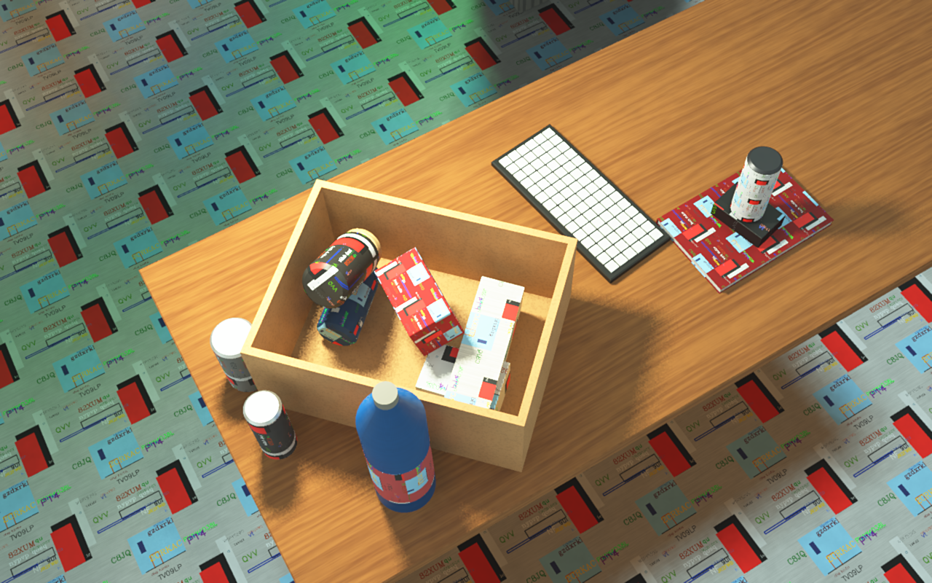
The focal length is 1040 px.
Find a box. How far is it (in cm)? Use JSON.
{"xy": [419, 302], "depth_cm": 146.3}
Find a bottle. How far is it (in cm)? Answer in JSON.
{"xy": [397, 447], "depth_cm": 126.2}
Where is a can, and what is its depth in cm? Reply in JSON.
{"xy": [756, 184], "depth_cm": 155.5}
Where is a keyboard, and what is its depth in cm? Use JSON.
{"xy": [580, 202], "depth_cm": 170.7}
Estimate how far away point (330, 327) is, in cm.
154.8
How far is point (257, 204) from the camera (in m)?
2.632
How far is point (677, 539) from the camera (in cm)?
217.3
